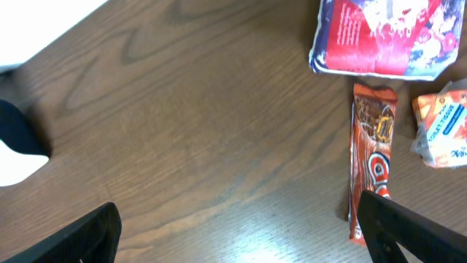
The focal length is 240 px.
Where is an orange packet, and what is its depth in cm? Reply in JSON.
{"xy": [441, 131], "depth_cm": 23.3}
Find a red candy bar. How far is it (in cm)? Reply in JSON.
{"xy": [372, 161], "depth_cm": 26.0}
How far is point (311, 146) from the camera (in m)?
0.289
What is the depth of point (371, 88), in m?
0.274
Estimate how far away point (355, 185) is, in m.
0.273
